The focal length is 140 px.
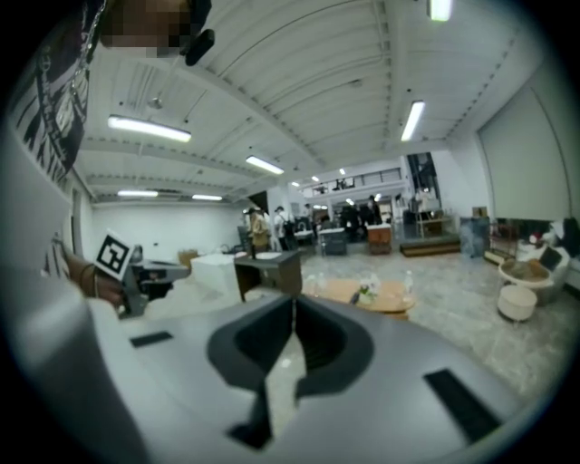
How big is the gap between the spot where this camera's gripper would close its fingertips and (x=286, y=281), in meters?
1.44

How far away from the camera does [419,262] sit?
7.178 feet

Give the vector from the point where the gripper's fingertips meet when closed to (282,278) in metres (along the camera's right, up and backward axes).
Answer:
(-0.116, -0.471, -1.264)

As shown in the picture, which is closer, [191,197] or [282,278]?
[282,278]

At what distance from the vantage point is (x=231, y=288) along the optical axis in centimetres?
227.0

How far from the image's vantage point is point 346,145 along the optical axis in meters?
2.97

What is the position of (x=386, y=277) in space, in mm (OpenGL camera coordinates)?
(1598, -847, -2007)

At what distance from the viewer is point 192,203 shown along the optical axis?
477.4 centimetres

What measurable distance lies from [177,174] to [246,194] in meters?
2.83

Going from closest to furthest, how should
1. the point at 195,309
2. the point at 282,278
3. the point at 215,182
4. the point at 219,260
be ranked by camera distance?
the point at 282,278, the point at 195,309, the point at 219,260, the point at 215,182

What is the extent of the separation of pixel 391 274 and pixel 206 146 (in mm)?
4321

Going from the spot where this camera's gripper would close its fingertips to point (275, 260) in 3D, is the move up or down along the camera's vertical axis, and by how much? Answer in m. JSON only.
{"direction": "down", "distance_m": 0.293}

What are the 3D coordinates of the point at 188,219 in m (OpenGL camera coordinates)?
(-4.380, 0.379, -4.830)

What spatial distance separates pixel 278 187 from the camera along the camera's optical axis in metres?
5.11

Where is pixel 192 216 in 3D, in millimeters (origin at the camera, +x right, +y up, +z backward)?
(-4299, 539, -4961)

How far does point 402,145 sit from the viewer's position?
274.4cm

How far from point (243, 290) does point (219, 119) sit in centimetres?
262.6

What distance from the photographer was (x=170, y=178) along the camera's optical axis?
297.9cm

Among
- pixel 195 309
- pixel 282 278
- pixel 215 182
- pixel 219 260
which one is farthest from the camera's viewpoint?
pixel 215 182

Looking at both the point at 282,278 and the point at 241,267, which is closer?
the point at 282,278

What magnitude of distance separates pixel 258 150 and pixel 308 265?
10.019 feet

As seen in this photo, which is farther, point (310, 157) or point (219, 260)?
point (310, 157)

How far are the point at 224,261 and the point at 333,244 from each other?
301.9cm

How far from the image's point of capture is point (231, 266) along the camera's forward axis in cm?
233.9

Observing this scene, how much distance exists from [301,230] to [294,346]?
378.8 centimetres

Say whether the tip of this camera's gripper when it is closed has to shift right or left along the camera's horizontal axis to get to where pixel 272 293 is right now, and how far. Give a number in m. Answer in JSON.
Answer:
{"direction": "left", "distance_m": 0.295}

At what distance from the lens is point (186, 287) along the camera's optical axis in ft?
8.31
